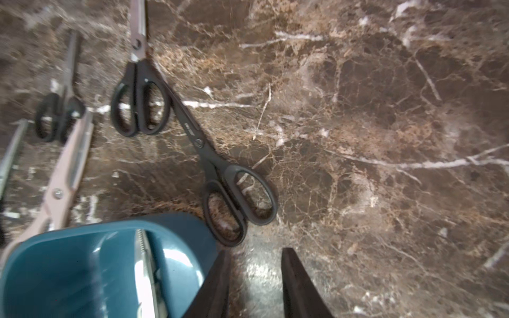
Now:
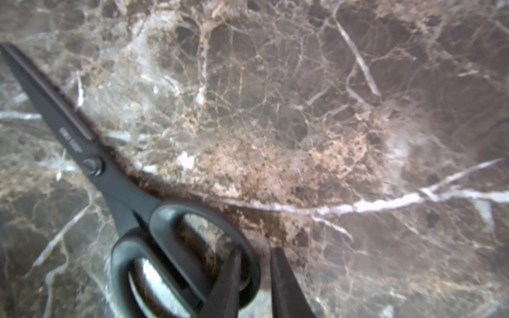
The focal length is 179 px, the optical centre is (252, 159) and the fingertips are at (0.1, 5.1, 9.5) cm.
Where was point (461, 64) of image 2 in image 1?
[494, 83]
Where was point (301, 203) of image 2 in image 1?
[390, 160]
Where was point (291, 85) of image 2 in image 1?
[387, 93]
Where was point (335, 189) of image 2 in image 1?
[411, 153]
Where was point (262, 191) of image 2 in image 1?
[367, 152]
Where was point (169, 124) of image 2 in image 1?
[316, 112]
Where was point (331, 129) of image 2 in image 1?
[410, 118]
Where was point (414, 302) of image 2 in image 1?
[461, 227]
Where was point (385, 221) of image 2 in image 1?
[443, 175]
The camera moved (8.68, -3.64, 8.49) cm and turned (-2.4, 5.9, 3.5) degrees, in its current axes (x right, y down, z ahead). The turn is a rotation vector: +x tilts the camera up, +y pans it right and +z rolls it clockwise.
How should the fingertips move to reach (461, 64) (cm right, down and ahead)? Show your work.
Match in image 1: (494, 83)
Lens distortion: small, but non-square pixels can throw off triangulation
Depth ≈ 9.7 cm
Right of the camera ≈ 11.4 cm
Down from the camera ≈ -4.8 cm
Offset = (right, down, depth) - fingertips = (11.4, -4.8, 9.7) - (0.1, 5.1, 9.5) = (11.3, -9.9, 0.2) cm
Between the fingers? no
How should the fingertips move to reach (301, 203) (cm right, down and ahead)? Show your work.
Match in image 1: (390, 160)
Lens distortion: small
Corrected for the turn = (390, 160) rotated by (2.4, -5.9, -3.5) degrees = (362, 145)
Parallax in x = 362 - 301 = 61 px
Pixels from centre = 362 - 252 = 110 px
Depth = (focal length · move right - pixels from centre · move ahead) / parallax = (179 · 8.68 - 110 · 8.49) / 61 = (1553.72 - 933.9) / 61 = 619.82 / 61 = 10.2 cm
Right of the camera ≈ 2.8 cm
Down from the camera ≈ 2.3 cm
Offset = (right, down, depth) - fingertips = (2.8, 2.3, 10.2) - (0.1, 5.1, 9.5) = (2.7, -2.8, 0.7) cm
Between the fingers? no
